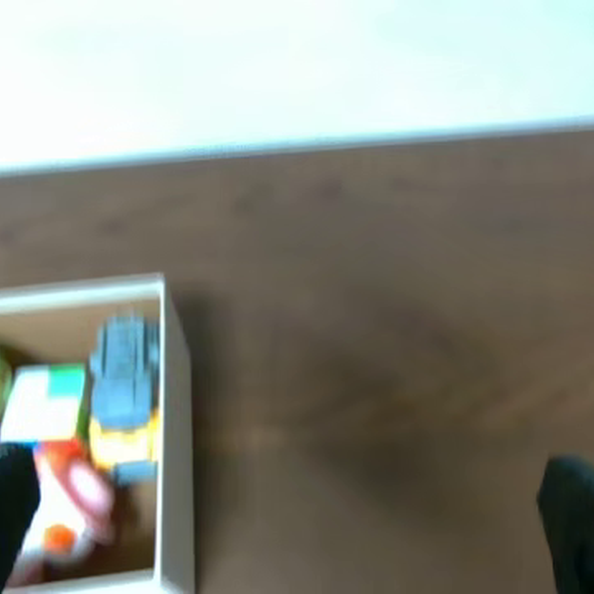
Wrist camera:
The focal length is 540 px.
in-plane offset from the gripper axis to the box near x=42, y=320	left by 0.171 m and down by 0.101 m
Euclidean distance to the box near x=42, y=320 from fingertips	0.327 m
